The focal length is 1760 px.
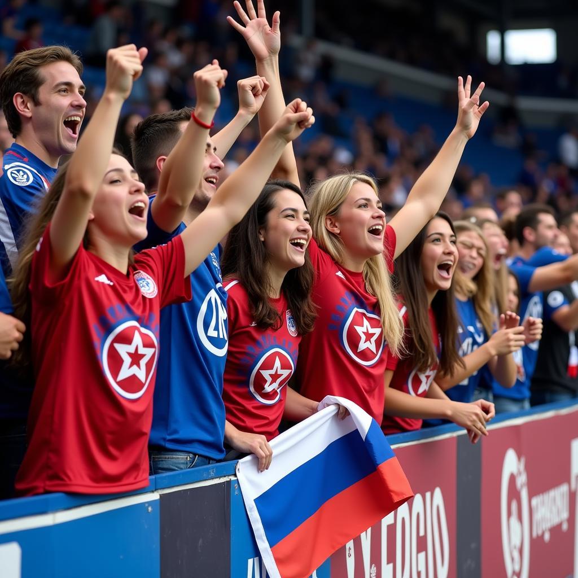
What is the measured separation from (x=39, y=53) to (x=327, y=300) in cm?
154

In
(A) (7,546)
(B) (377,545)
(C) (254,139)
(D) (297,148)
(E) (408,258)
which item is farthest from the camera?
(D) (297,148)

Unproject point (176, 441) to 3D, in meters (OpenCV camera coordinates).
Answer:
(-0.35, 0.48, 5.49)

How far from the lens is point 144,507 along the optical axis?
16.1ft

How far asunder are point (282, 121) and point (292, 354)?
1099mm

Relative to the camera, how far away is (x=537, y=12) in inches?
2217

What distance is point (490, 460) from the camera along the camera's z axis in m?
8.73

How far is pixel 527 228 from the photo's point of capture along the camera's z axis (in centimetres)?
1202

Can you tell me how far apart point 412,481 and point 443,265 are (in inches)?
46.8

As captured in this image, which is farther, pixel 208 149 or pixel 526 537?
pixel 526 537

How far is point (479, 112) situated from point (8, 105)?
100 inches

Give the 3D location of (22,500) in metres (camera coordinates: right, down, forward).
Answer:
(-0.63, 0.50, 4.18)

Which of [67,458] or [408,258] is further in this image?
[408,258]

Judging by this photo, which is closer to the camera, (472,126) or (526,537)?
(472,126)

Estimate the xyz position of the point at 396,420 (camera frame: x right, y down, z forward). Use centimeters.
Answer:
(49, 60, 805)

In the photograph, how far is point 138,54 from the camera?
4.70 meters

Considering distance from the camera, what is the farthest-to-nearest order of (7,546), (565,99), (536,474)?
(565,99)
(536,474)
(7,546)

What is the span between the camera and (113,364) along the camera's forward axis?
15.4 feet

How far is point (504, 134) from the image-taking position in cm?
4578

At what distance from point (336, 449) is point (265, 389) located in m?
0.45

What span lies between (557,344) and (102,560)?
291 inches

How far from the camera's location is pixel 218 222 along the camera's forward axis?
17.8 ft

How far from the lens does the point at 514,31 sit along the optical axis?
56937mm
